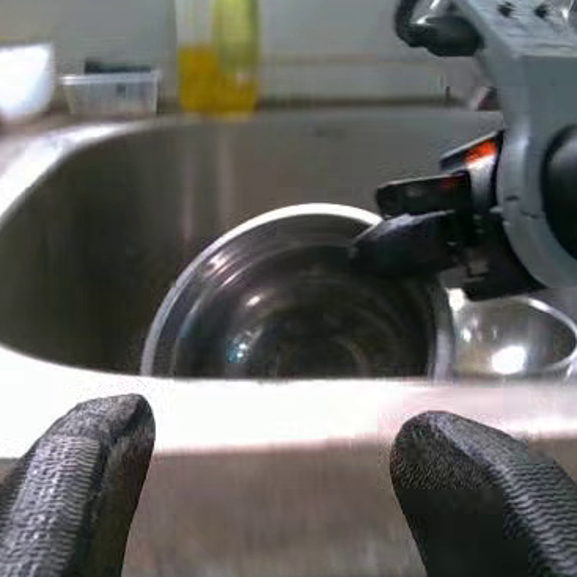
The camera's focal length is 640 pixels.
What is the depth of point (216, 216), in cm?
56.8
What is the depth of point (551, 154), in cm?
21.5
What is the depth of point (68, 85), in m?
0.516
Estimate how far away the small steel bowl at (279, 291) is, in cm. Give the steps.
Actual size ≈ 12.3 cm
Edges: (170, 291), (444, 291)
Size in the image = 444 - 170 = 274 px
Distance from the camera = focal length × actual size / size in the image = 640 × 12.3 / 274 = 28.7 cm
